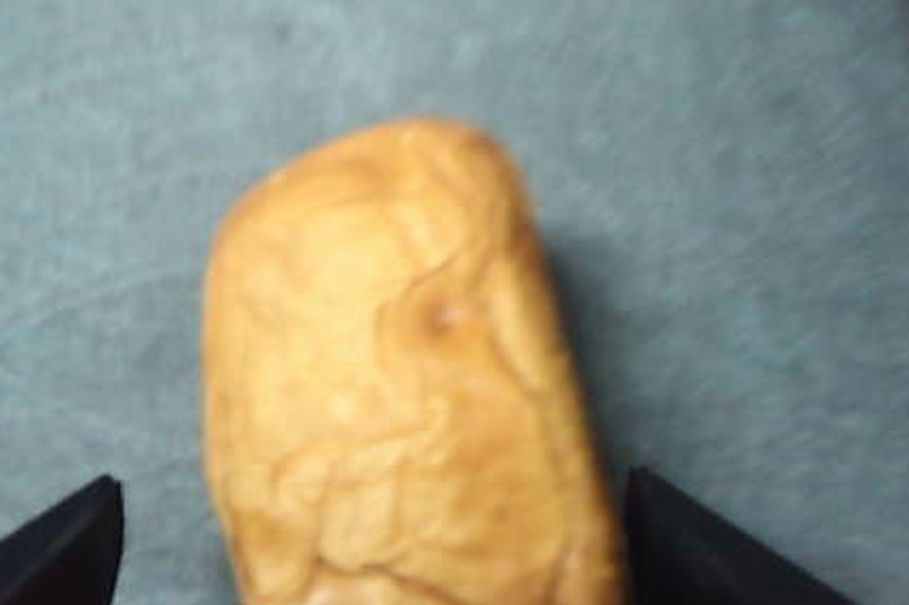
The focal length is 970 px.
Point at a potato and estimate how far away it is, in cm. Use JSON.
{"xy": [410, 472], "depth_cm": 10.5}
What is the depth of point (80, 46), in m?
0.174
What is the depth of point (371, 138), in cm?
12.6
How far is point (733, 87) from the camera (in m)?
0.170
